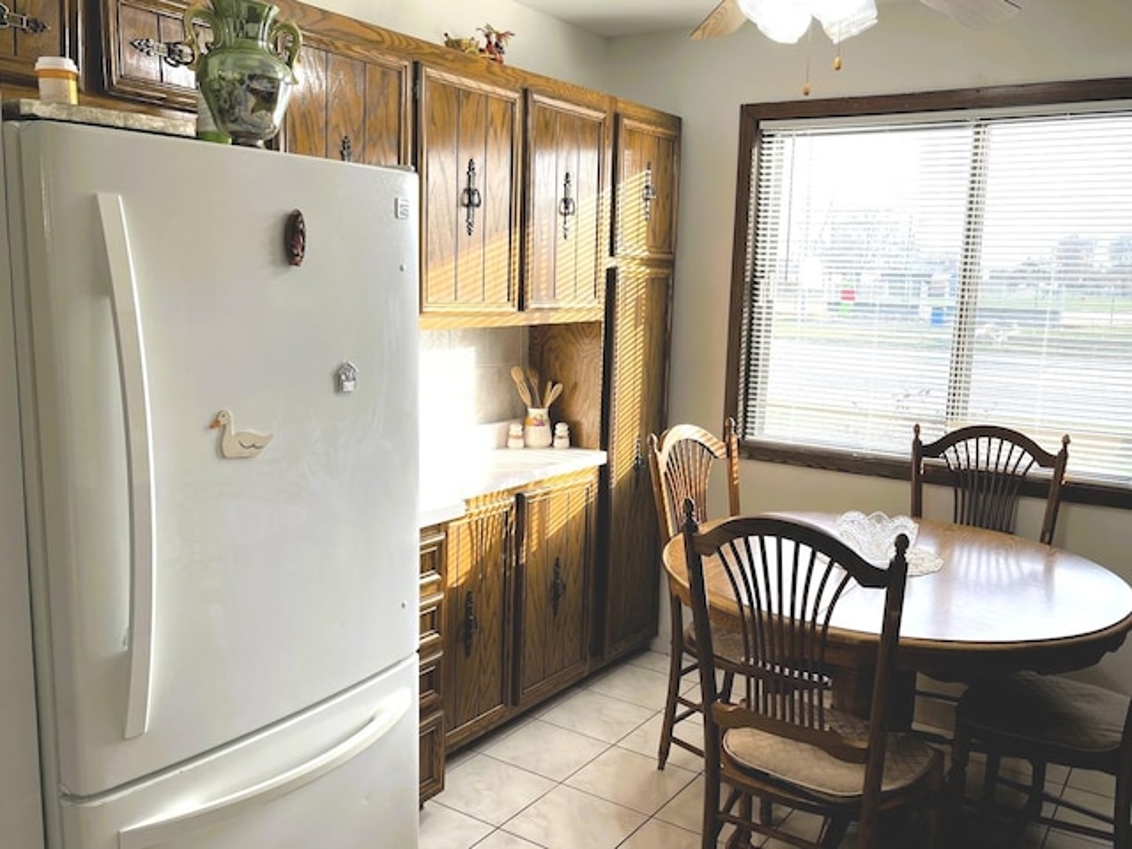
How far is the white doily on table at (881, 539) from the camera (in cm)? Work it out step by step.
Edge pixels: (832, 528), (941, 558)
Real span ≈ 31.7 cm
Apparent span = √((941 - 832)² + (558 - 528)²) = 113 px
Focal length ≈ 1000 px
Depth = focal length · real span / apparent span = 1000 · 31.7 / 113 = 280.5 cm
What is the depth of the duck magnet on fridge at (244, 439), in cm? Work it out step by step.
Edge pixels: (209, 423), (261, 453)
Real span ≈ 10.2 cm
Apparent span = √((261 - 209)² + (453 - 423)²) = 60 px
Depth = focal length · real span / apparent span = 1000 · 10.2 / 60 = 170.0 cm
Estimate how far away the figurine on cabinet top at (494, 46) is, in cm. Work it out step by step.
Edge pixels: (478, 31), (510, 41)
Real span ≈ 11.1 cm
Apparent span = √((510 - 478)² + (41 - 31)²) = 34 px
Depth = focal length · real span / apparent span = 1000 · 11.1 / 34 = 326.5 cm
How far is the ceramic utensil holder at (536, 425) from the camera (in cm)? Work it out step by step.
Edge pixels: (538, 407), (538, 448)
Real span ≈ 15.5 cm
Apparent span = 448 - 407 = 41 px
Depth = focal length · real span / apparent span = 1000 · 15.5 / 41 = 378.0 cm
